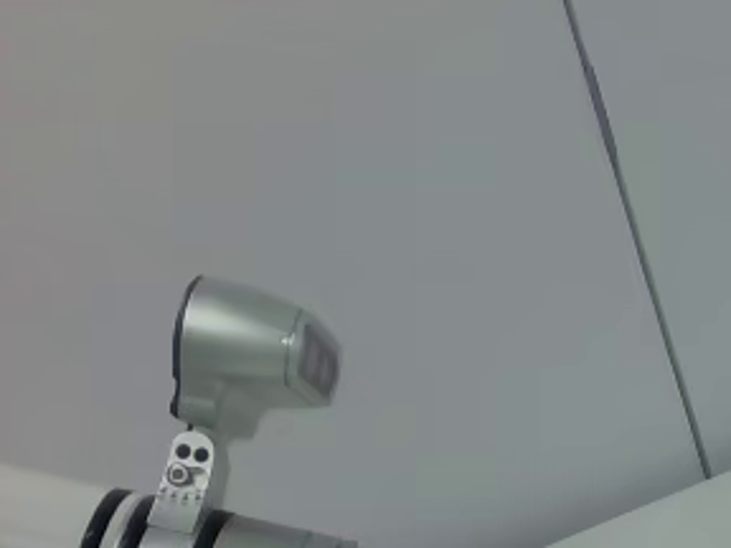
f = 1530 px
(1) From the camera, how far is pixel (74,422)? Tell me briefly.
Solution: Roughly 76.2 cm.
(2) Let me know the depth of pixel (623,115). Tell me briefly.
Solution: Estimated at 77.4 cm.
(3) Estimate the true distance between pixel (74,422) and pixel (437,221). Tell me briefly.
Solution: It comes to 20.2 cm.
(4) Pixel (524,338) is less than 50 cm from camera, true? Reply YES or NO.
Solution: NO
